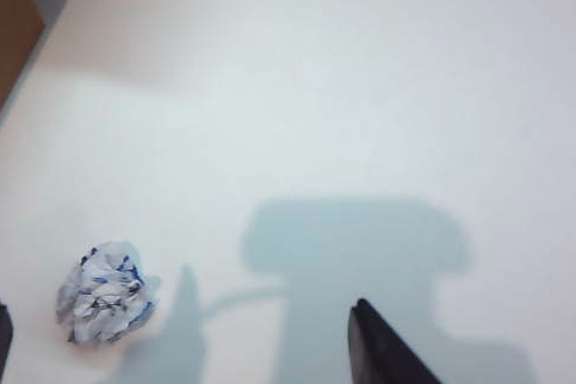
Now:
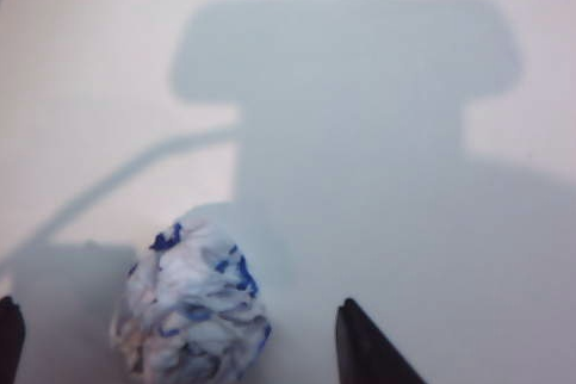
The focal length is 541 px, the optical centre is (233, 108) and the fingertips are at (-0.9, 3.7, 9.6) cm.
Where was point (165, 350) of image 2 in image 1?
[83, 305]
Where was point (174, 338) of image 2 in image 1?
[89, 296]
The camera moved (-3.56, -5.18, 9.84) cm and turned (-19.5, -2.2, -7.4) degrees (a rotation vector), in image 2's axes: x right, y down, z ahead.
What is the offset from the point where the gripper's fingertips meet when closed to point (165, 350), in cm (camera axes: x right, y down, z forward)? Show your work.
Same point in image 1: (83, 305)
Lens distortion: small
Without the rotation = (83, 305) rotated by (19.5, 2.2, 7.4) degrees = (102, 94)
Disparity in y = 94 - 350 = -256 px
Pixels from centre = 94 - 108 = -14 px
Depth = (focal length * move down - pixels from centre * move ahead) / disparity = (541 * (-5.18) - (-14) * 9.84) / (-256) = (-2802.38 - (-137.76)) / (-256) = -2664.62 / (-256) = 10.4 cm
Right of the camera = (x - centre x) * depth / focal length = (165 - 233) * 10.4 / 541 = -1.3 cm
Down from the camera = (y - centre y) * depth / focal length = (350 - 108) * 10.4 / 541 = 4.7 cm
From the fingertips = (right, down, depth) - fingertips = (-1.3, 4.7, 10.4) - (-0.9, 3.7, 9.6) = (-0.4, 1.0, 0.8) cm
Between the fingers? maybe
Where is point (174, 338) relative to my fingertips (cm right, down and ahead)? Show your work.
Same point in image 1: (89, 296)
Lens distortion: small
Without the rotation = (89, 296) rotated by (19.5, 2.2, 7.4) degrees = (108, 87)
Disparity in y = 87 - 338 = -251 px
Pixels from centre = 87 - 108 = -21 px
Depth = (focal length * move down - pixels from centre * move ahead) / disparity = (541 * (-5.18) - (-21) * 9.84) / (-251) = (-2802.38 - (-206.64)) / (-251) = -2595.74 / (-251) = 10.3 cm
Right of the camera = (x - centre x) * depth / focal length = (174 - 233) * 10.3 / 541 = -1.1 cm
Down from the camera = (y - centre y) * depth / focal length = (338 - 108) * 10.3 / 541 = 4.4 cm
From the fingertips = (right, down, depth) - fingertips = (-1.1, 4.4, 10.3) - (-0.9, 3.7, 9.6) = (-0.2, 0.7, 0.7) cm
Between the fingers? yes
